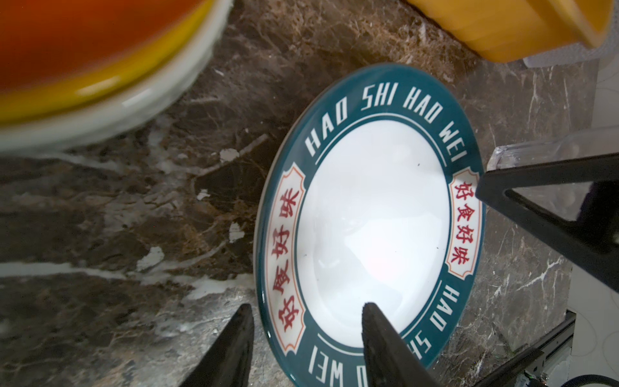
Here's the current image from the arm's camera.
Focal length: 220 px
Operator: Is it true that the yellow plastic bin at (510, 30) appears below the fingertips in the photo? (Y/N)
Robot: N
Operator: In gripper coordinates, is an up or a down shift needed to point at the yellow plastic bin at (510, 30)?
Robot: up
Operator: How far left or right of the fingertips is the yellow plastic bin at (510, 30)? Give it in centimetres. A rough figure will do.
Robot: right by 15
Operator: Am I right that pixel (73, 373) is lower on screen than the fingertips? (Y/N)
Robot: Y
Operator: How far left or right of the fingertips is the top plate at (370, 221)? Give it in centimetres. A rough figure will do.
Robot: right by 5
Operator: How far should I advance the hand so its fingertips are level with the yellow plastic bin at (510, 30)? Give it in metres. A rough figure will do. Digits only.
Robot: 0.13
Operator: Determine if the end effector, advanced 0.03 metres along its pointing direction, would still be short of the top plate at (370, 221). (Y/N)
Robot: Y
